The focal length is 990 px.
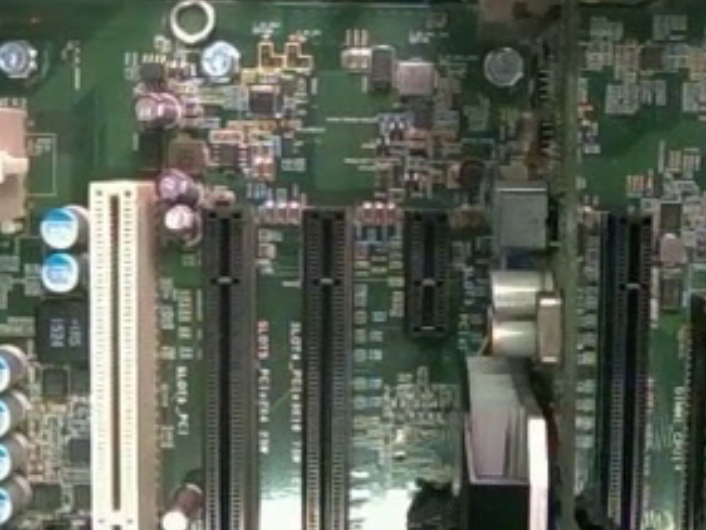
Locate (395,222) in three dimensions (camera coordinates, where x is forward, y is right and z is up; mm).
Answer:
(207, 9, 9)

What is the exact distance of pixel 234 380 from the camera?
213 mm

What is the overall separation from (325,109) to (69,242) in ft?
0.191

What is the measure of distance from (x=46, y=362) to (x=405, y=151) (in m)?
0.087

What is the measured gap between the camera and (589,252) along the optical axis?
203mm

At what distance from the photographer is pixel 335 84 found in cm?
20.6

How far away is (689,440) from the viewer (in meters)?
0.207

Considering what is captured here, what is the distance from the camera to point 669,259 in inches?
7.98

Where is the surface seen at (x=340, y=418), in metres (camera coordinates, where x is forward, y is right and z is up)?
(0.213, -0.002, -0.032)

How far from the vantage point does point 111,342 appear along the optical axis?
20.5 centimetres

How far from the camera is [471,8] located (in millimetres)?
202

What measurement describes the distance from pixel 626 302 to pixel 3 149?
0.422 feet

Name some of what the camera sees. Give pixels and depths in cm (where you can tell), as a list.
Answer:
- gpu (506, 473)
- motherboard (340, 96): 20.6 cm

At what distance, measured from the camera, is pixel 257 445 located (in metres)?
0.214

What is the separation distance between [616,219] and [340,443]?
75 millimetres
